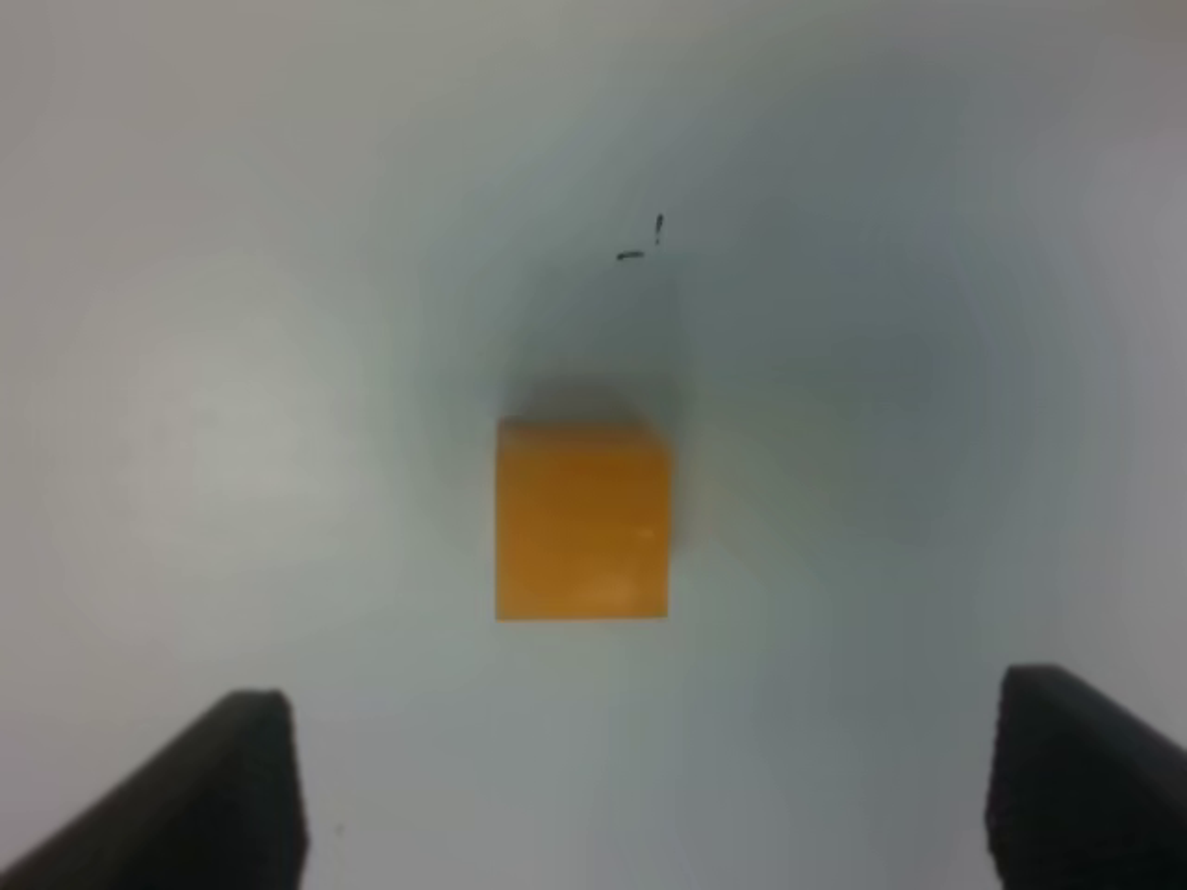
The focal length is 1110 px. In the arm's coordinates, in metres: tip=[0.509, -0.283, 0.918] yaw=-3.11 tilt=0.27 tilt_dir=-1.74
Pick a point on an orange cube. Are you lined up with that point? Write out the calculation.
Orange cube: at (579, 521)
Where the gripper would land: (577, 516)
Offset right in the picture ≈ 0.000 m
Offset up in the picture ≈ -0.002 m
Picture right, in the arm's axes = (cos(yaw), sin(yaw)) = (cos(-3.11), sin(-3.11)) = (-1.000, -0.032)
Picture up, in the arm's axes = (-sin(yaw), cos(yaw)) = (0.032, -1.000)
Move = offset right × picture right + offset up × picture up = 0.000 × (-1.000, -0.032) + (-0.002) × (0.032, -1.000) = (0.000, 0.002) m
Goal = tip + move = (0.509, -0.283) + (0.000, 0.002) = (0.509, -0.281) m
Distance to move = √(0.000² + 0.002²) = 0.002 m
Lined up (within 0.02 m)? 0.002 < 0.02, so yes
